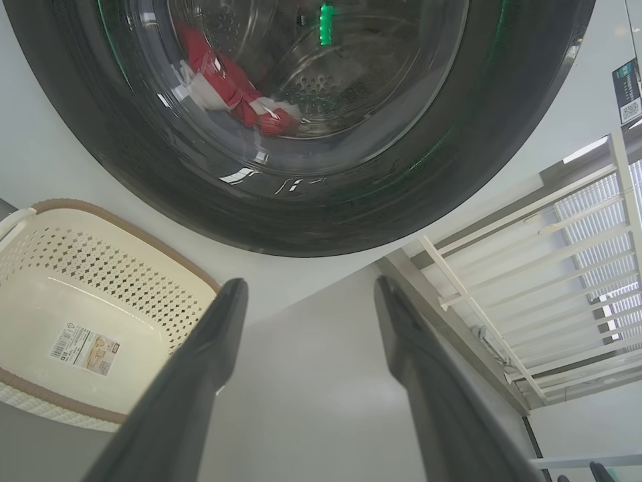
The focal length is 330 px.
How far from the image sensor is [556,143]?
0.36 m

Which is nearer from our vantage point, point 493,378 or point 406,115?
point 406,115

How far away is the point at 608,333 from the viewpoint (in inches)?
75.95

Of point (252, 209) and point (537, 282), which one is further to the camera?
point (537, 282)

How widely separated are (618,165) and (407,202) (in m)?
1.47

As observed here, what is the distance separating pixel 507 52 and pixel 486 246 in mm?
1466

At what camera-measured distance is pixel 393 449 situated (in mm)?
899

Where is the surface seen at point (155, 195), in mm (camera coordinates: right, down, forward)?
(-189, -52, 360)

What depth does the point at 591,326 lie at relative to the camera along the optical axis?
1.89m

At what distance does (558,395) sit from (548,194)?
173.0 cm

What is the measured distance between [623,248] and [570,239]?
0.940ft

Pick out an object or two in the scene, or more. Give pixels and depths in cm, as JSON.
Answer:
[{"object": "white railing", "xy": [552, 267], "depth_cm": 162.5}]

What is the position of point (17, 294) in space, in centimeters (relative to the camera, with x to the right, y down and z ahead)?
(-39.7, 7.1, 39.6)

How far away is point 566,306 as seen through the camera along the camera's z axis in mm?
1799

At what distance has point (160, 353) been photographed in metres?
0.52

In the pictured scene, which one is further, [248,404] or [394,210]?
[248,404]

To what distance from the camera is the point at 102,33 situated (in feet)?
0.91

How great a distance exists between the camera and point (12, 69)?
0.31 metres
